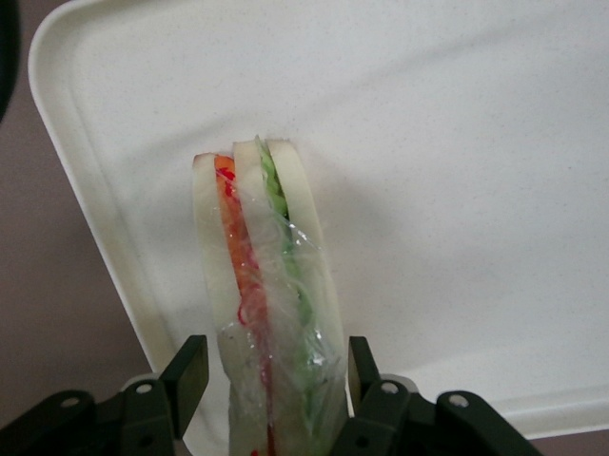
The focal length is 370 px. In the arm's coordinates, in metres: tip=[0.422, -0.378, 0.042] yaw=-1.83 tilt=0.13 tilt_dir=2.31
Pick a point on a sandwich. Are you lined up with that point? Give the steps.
Sandwich: at (266, 313)
Going straight down, the gripper lands at: (279, 350)
Offset right in the picture ≈ -0.002 m
Offset up in the picture ≈ 0.027 m
Picture right, in the arm's axes = (cos(yaw), sin(yaw)) = (cos(-1.83), sin(-1.83)) = (-0.256, -0.967)
Picture up, in the arm's axes = (-sin(yaw), cos(yaw)) = (0.967, -0.256)
Move = offset right * picture right + offset up * picture up = -0.002 * (-0.256, -0.967) + 0.027 * (0.967, -0.256) = (0.027, -0.005) m
New position = tip + move = (0.422, -0.378) + (0.027, -0.005) = (0.449, -0.383) m
Length of the move = sqrt(0.027^2 + (-0.005)^2) = 0.027 m
Lined up (within 0.02 m)? 0.027 >= 0.02, so no
